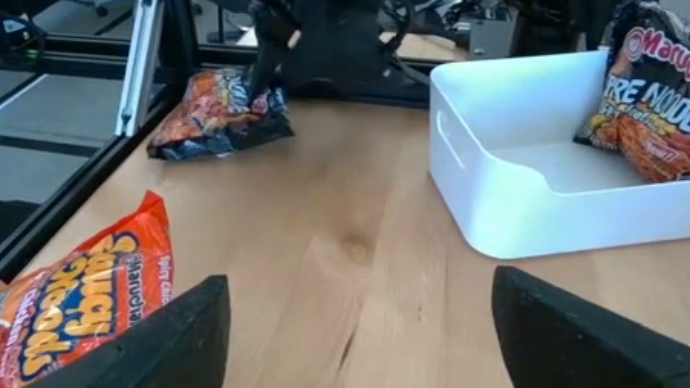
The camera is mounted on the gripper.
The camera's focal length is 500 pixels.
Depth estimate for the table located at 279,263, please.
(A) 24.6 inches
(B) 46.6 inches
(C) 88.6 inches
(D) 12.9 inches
D
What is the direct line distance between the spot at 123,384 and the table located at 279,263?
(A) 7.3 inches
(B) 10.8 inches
B
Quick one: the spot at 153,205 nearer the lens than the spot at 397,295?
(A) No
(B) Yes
B
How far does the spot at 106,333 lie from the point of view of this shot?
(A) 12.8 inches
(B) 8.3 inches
B
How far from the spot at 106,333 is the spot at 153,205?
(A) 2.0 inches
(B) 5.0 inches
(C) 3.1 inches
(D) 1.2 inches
C
